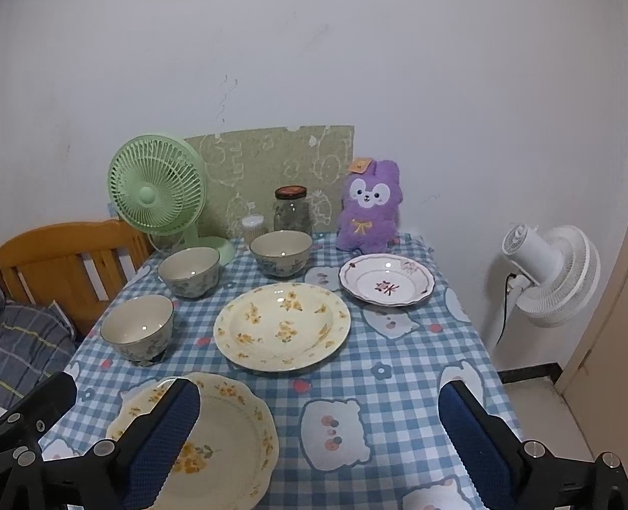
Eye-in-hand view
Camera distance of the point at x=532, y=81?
approximately 0.579m
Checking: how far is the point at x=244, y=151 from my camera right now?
approximately 0.703m
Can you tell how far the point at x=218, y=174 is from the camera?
approximately 0.726m
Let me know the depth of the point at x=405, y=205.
approximately 0.763m
